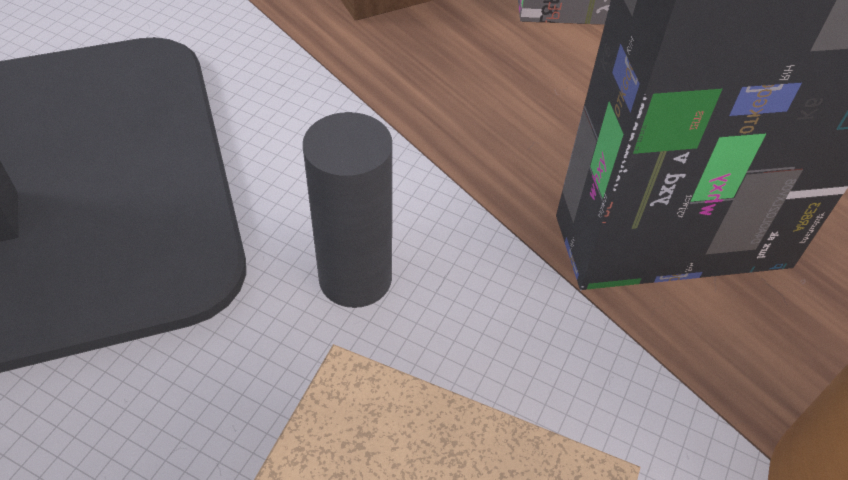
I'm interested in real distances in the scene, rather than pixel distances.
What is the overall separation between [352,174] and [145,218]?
0.114 m

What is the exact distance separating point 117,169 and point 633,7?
218mm

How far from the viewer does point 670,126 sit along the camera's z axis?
0.245 metres

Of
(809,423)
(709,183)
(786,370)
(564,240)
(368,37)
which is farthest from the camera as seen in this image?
(368,37)

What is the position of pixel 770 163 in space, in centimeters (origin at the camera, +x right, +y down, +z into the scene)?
(11.7, -2.6, 26.6)

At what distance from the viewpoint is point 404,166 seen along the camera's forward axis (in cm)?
35.3

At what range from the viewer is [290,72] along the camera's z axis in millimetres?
390

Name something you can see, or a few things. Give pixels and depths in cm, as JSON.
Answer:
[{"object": "cylinder", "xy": [351, 206], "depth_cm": 25.9}]

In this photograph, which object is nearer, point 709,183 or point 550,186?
point 709,183

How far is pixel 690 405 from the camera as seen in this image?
0.284 meters

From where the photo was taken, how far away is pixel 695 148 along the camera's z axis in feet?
0.836

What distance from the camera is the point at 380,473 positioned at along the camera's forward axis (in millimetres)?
214

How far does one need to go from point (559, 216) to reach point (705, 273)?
6.2 cm

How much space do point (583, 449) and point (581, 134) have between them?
0.400 feet

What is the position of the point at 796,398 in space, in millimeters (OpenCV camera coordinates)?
(135, 57, 286)

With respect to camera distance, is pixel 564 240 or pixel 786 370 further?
pixel 564 240

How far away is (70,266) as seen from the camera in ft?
0.987

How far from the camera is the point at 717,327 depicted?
0.304m
